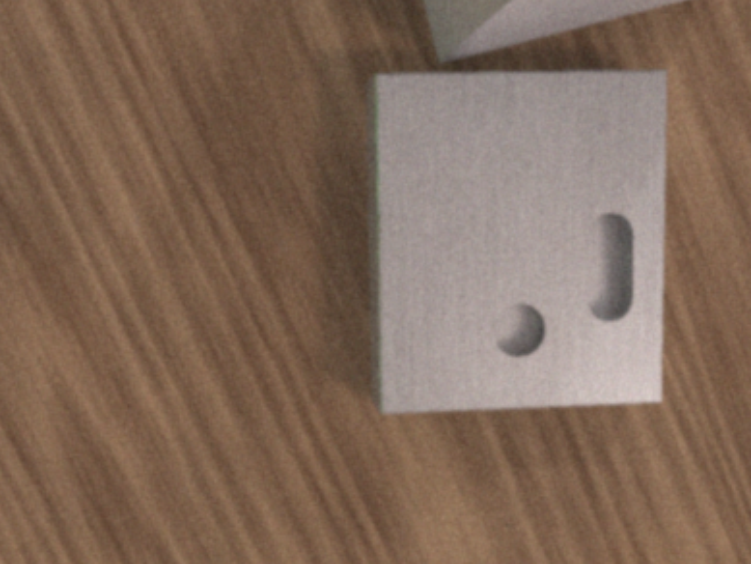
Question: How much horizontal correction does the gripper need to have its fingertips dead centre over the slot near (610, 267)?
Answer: around 3 inches

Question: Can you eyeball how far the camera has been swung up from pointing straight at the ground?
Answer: around 9°

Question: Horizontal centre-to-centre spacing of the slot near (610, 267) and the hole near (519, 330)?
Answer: around 1 inch

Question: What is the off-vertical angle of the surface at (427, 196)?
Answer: around 90°

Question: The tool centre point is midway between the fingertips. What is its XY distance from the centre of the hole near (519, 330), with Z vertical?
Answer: around 2 inches

